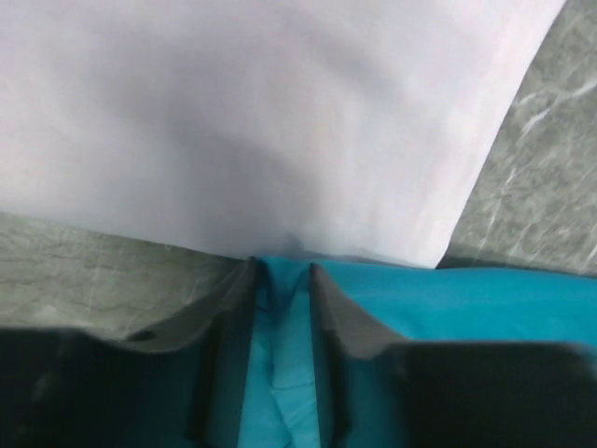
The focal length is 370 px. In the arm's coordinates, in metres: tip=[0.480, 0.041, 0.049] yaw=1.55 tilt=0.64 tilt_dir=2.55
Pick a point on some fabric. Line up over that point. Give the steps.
Fabric: pixel (235, 128)
Where the gripper would land: (279, 265)
Error right in the image: about -0.014 m
Error up in the image: about 0.055 m
Image right, in the arm's axes = (cos(yaw), sin(yaw)) = (cos(1.55), sin(1.55)) = (0.021, 1.000)
Image up, in the arm's axes = (-sin(yaw), cos(yaw)) = (-1.000, 0.021)
Move = error right * image right + error up * image up = -0.014 * (0.021, 1.000) + 0.055 * (-1.000, 0.021) = (-0.055, -0.013) m
New position = tip + move = (0.480, 0.041) + (-0.055, -0.013) = (0.425, 0.028) m
Length of the move = sqrt((-0.055)^2 + (-0.013)^2) = 0.057 m
Lined up before the move (within 0.02 m)? 0.057 >= 0.02, so no
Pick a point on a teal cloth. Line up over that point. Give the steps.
Teal cloth: pixel (451, 303)
Where the gripper would land: (279, 265)
Error right in the image: about 0.101 m
Error up in the image: about -0.042 m
Image right, in the arm's axes = (cos(yaw), sin(yaw)) = (cos(1.55), sin(1.55)) = (0.021, 1.000)
Image up, in the arm's axes = (-sin(yaw), cos(yaw)) = (-1.000, 0.021)
Move = error right * image right + error up * image up = 0.101 * (0.021, 1.000) + (-0.042) * (-1.000, 0.021) = (0.044, 0.100) m
New position = tip + move = (0.480, 0.041) + (0.044, 0.100) = (0.524, 0.141) m
Length of the move = sqrt(0.044^2 + 0.100^2) = 0.109 m
Lined up before the move (within 0.02 m)? 0.109 >= 0.02, so no
